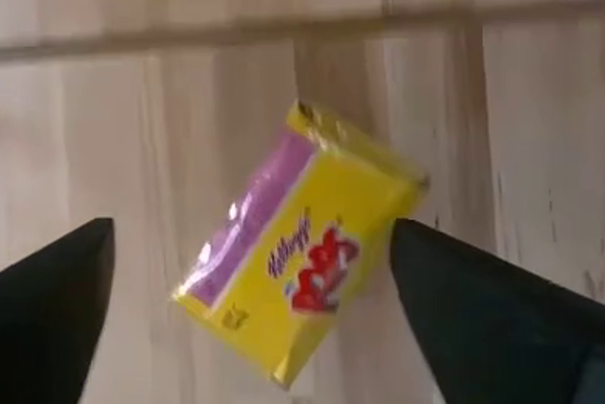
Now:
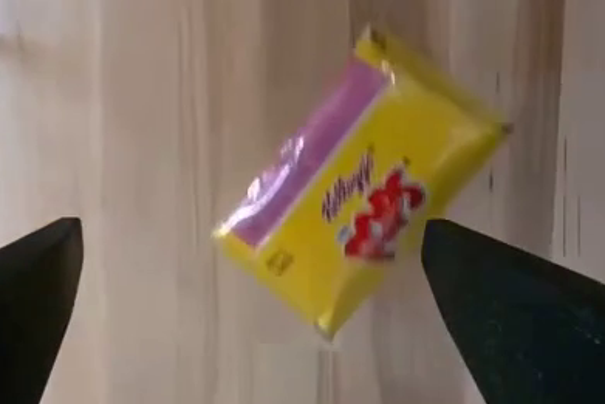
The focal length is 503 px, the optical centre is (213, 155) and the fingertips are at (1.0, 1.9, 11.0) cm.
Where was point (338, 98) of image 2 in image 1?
[275, 164]
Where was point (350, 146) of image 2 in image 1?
[289, 207]
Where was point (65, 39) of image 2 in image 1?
[30, 110]
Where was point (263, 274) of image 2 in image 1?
[220, 332]
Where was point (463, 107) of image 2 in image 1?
[383, 167]
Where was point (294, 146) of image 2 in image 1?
[239, 210]
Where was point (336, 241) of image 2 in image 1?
[283, 296]
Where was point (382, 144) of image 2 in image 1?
[317, 204]
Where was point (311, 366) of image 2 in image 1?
out of view
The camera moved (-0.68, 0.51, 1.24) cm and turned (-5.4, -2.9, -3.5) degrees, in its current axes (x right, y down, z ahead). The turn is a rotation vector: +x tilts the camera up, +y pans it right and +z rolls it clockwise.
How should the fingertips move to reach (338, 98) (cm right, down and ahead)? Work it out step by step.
Same point in image 1: (275, 164)
Lens distortion: small
With the camera's turn undone = (275, 164) rotated by (5.4, 2.9, 3.5) degrees = (302, 121)
Parallax in x = 302 - 338 = -36 px
Pixels from centre = 302 - 213 = 89 px
Depth = (focal length × move right - pixels from centre × move ahead) / parallax = (503 × (-0.68) - 89 × 1.24) / (-36) = (-342.04 - 110.36) / (-36) = -452.4 / (-36) = 12.6 cm
Right of the camera = (x - centre x) × depth / focal length = (338 - 213) × 12.6 / 503 = 3.1 cm
Down from the camera = (y - centre y) × depth / focal length = (98 - 155) × 12.6 / 503 = -1.4 cm
Offset = (right, down, depth) - fingertips = (3.1, -1.4, 12.6) - (1.0, 1.9, 11.0) = (2.1, -3.3, 1.6) cm
Between the fingers? no
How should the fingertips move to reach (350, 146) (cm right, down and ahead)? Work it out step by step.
Same point in image 1: (289, 207)
Lens distortion: small
With the camera's turn undone = (289, 207) rotated by (5.4, 2.9, 3.5) degrees = (313, 165)
Parallax in x = 313 - 350 = -37 px
Pixels from centre = 313 - 213 = 100 px
Depth = (focal length × move right - pixels from centre × move ahead) / parallax = (503 × (-0.68) - 100 × 1.24) / (-37) = (-342.04 - 124) / (-37) = -466.04 / (-37) = 12.6 cm
Right of the camera = (x - centre x) × depth / focal length = (350 - 213) × 12.6 / 503 = 3.4 cm
Down from the camera = (y - centre y) × depth / focal length = (146 - 155) × 12.6 / 503 = -0.2 cm
Offset = (right, down, depth) - fingertips = (3.4, -0.2, 12.6) - (1.0, 1.9, 11.0) = (2.4, -2.1, 1.6) cm
Between the fingers? no
